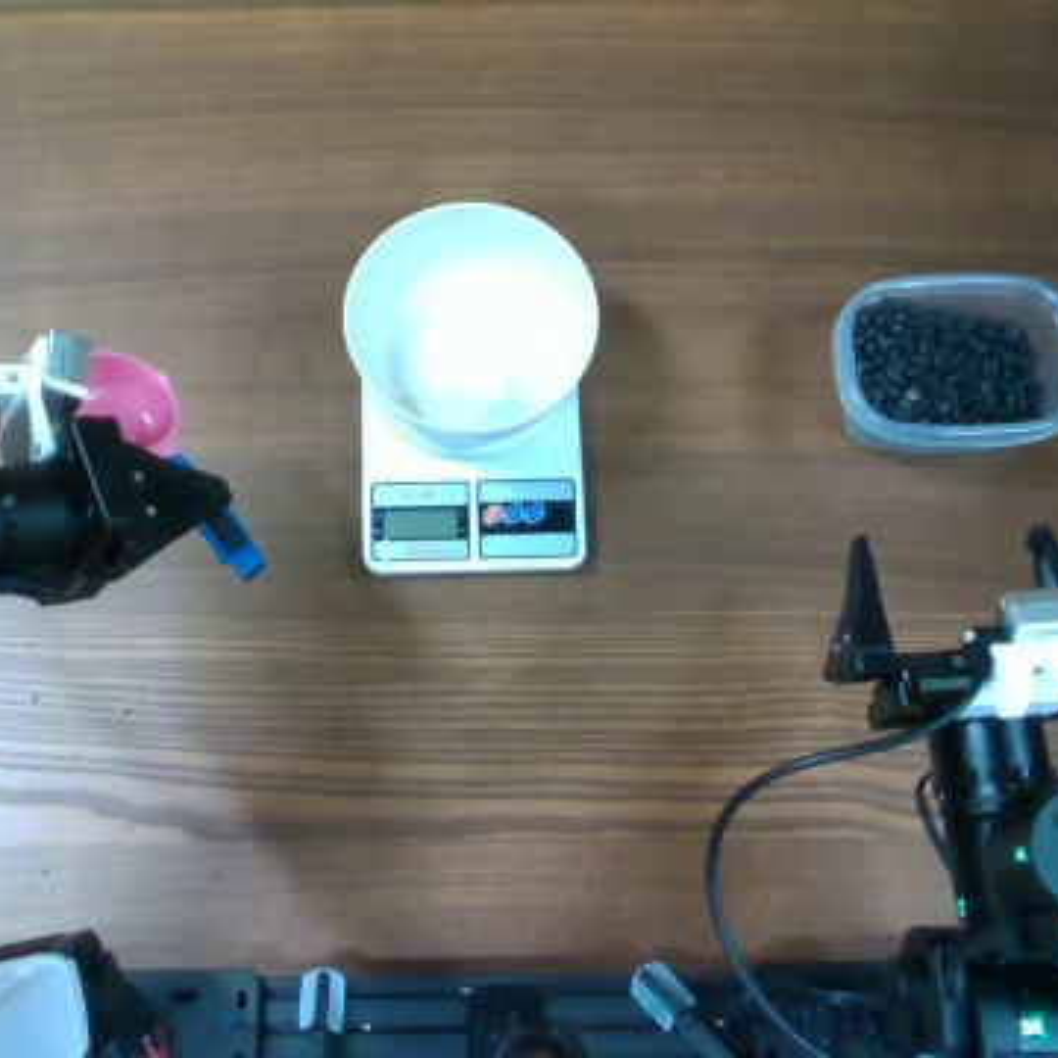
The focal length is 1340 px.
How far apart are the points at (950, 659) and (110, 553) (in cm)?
43.5
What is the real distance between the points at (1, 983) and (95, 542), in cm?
21.2
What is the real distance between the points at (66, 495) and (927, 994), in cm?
49.3
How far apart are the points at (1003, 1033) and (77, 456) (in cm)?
52.0
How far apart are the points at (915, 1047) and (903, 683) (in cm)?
20.4
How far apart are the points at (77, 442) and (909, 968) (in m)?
0.507
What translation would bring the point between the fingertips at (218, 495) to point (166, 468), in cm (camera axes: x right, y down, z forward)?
-2.4, -1.4, -2.7
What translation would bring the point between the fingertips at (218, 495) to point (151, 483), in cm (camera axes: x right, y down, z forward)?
-3.4, -0.6, -1.9
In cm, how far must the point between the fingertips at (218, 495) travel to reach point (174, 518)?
4.6
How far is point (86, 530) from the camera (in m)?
0.669
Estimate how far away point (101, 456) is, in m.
0.671
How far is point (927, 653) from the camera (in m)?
0.684
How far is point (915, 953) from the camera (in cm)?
71.3
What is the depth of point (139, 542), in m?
0.688
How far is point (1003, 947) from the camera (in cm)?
62.2
